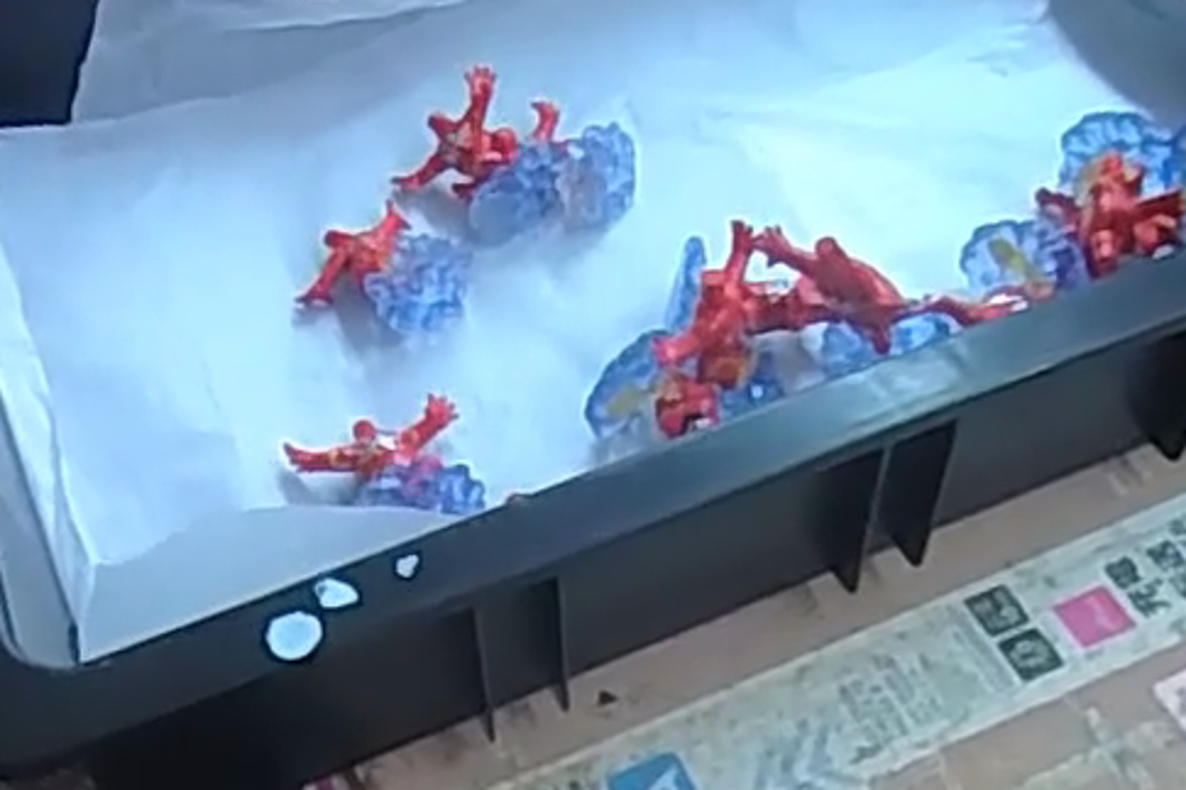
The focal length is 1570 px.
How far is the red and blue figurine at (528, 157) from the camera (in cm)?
52.6
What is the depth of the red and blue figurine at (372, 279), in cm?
50.0
